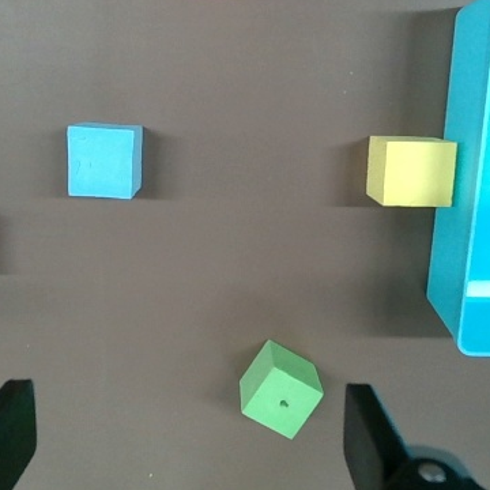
<question>If the gripper and the resting block at column 282, row 388 were listed in the camera's left-to-right order, would the resting block at column 282, row 388 come last?
(A) yes
(B) no</question>
<answer>(A) yes</answer>
<question>If the arm jogs its gripper a bit to the right in the camera image, does that move it toward or away from the resting block at column 282, row 388?
(A) away from
(B) toward</question>
<answer>(B) toward</answer>
